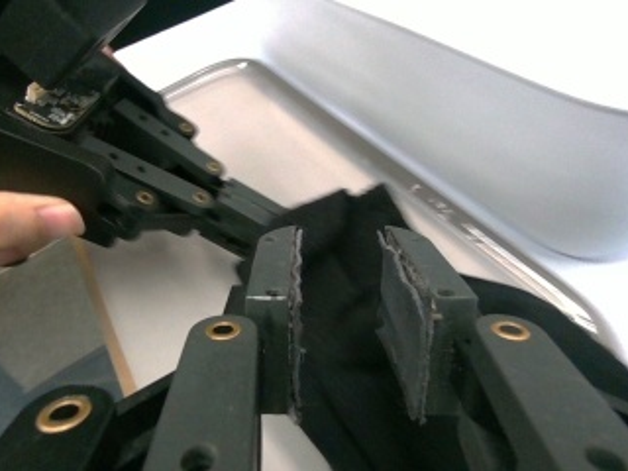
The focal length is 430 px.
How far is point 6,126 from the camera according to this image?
12.4 centimetres

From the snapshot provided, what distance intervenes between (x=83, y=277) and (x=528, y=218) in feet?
0.703

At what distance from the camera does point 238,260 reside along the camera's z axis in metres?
0.209

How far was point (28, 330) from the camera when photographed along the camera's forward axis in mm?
200

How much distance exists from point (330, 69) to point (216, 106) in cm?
9.4

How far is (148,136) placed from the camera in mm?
168

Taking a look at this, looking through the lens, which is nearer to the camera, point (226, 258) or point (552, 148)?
point (552, 148)

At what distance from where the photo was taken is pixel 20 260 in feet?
0.494

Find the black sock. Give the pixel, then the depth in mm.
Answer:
(334,295), 165 mm

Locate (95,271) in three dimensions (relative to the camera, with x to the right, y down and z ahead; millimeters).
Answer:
(-114, 19, 218)

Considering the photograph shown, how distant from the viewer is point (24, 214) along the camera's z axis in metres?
0.133

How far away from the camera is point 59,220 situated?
136mm

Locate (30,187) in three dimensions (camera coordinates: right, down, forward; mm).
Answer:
(-90, -15, 133)

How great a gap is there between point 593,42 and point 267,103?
0.184 meters

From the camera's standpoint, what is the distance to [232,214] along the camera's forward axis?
0.556 feet

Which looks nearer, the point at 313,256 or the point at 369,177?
the point at 313,256

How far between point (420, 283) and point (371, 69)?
0.156m

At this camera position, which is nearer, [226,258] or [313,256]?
[313,256]
